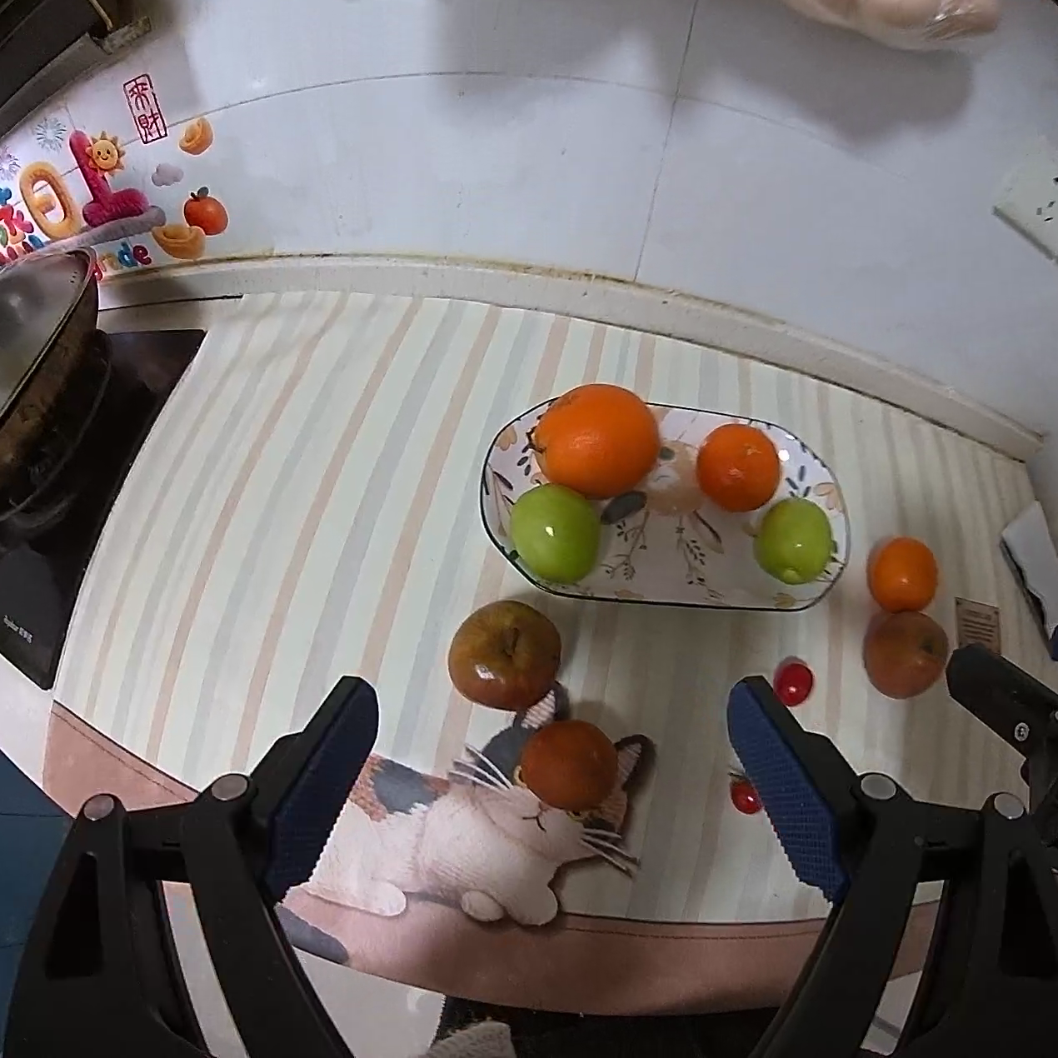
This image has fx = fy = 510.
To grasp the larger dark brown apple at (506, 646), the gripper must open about 60 millimeters.
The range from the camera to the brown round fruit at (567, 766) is 254 millimeters.
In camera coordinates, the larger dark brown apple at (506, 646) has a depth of 275 millimeters.
